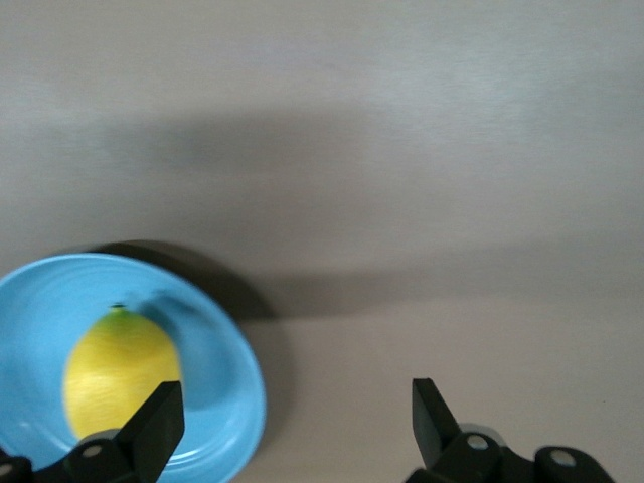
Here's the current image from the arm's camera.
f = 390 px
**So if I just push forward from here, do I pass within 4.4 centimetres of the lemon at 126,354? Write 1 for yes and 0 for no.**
0

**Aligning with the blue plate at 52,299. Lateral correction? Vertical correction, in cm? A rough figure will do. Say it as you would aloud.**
Seventeen centimetres to the left, one centimetre up

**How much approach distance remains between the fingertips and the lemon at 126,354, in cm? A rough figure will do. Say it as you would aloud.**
Five centimetres

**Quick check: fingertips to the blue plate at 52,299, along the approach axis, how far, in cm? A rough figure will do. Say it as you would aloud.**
Nine centimetres

